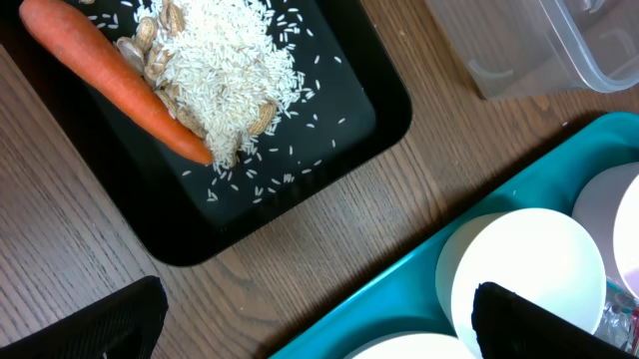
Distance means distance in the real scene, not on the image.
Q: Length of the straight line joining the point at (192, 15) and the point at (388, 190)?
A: 18 centimetres
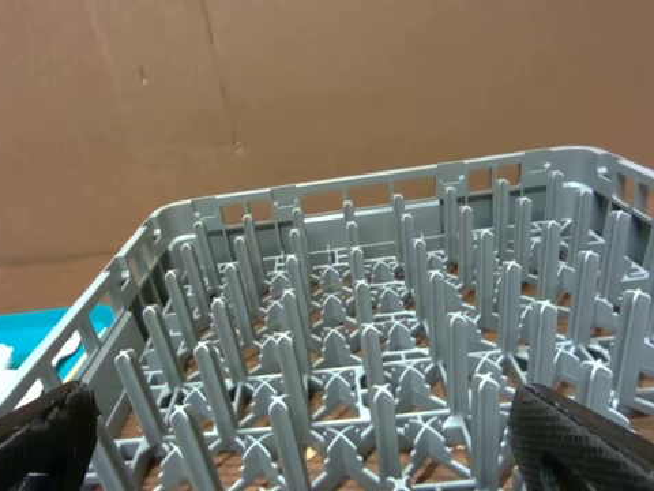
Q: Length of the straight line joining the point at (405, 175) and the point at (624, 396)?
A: 28 centimetres
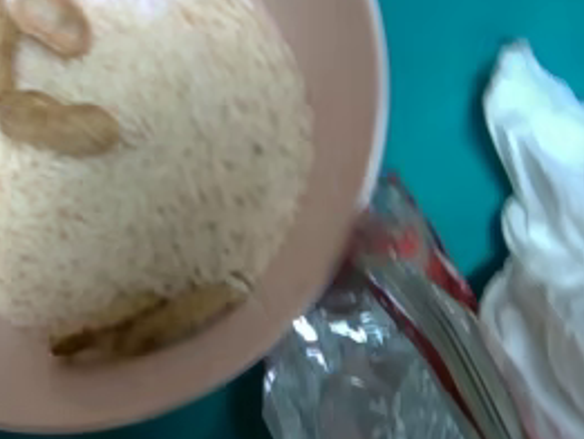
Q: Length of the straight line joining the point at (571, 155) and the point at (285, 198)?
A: 6 centimetres
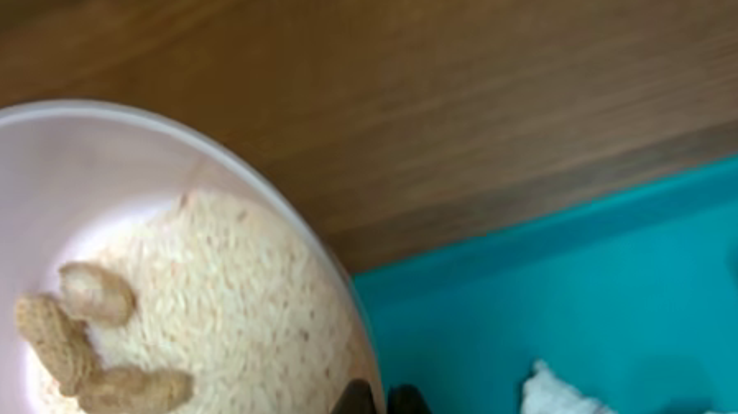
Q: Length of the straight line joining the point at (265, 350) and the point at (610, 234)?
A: 14 centimetres
